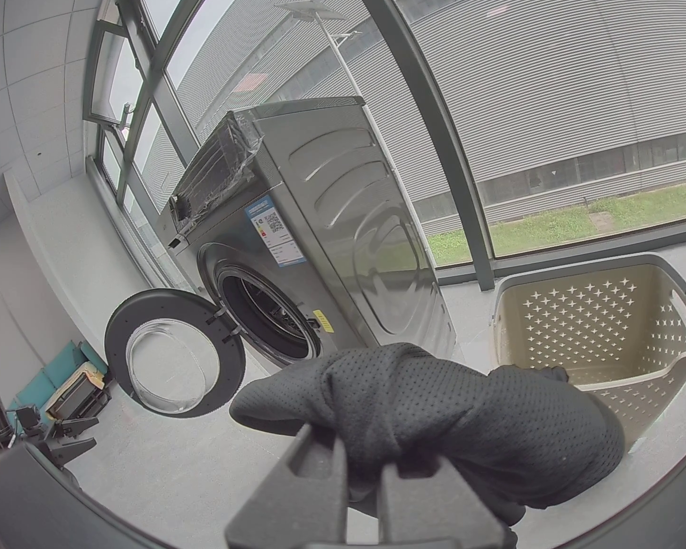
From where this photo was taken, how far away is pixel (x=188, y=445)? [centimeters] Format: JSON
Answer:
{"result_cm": 96}
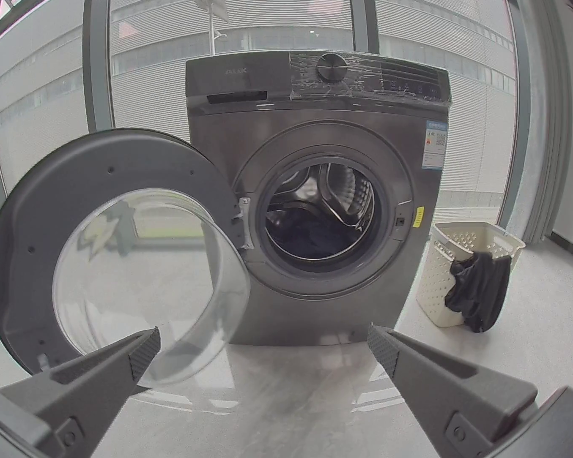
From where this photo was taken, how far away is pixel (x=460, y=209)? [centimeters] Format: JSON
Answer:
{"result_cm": 144}
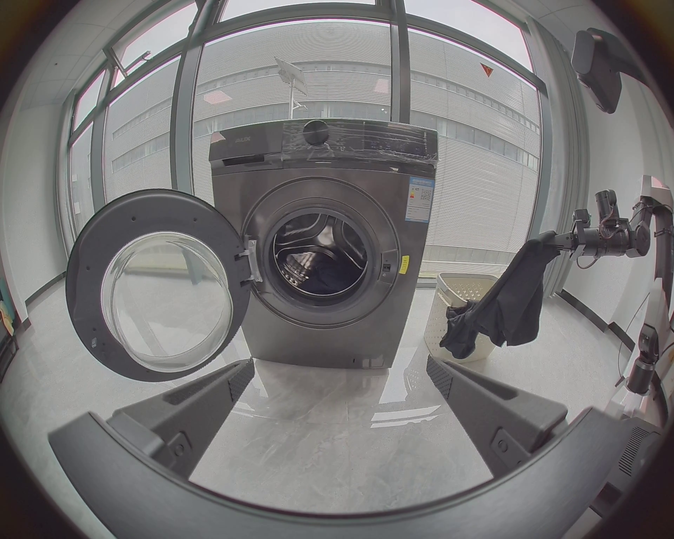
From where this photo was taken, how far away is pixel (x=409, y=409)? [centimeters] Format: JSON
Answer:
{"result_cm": 52}
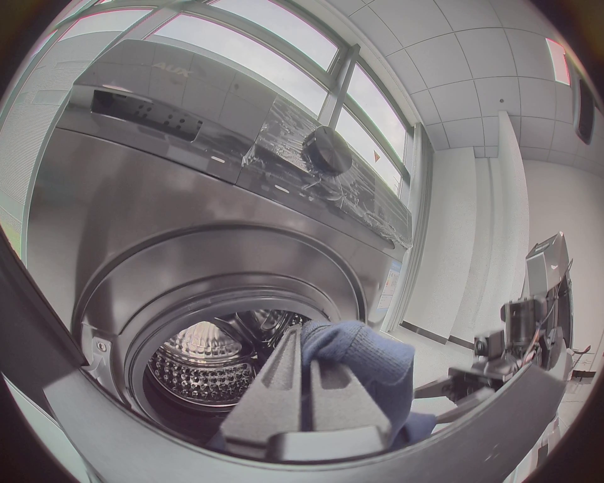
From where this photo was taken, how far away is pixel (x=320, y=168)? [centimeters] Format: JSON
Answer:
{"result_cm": 17}
